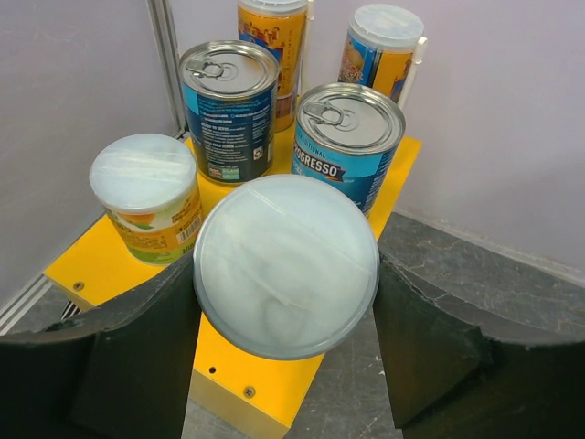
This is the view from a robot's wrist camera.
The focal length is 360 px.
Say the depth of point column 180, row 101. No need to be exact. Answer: 88 centimeters
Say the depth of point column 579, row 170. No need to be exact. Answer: 58 centimeters
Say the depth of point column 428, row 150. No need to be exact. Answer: 67 centimeters
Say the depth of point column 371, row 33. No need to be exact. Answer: 29 centimeters
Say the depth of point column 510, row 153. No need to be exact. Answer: 61 centimeters
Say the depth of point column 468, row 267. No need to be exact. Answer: 74 centimeters
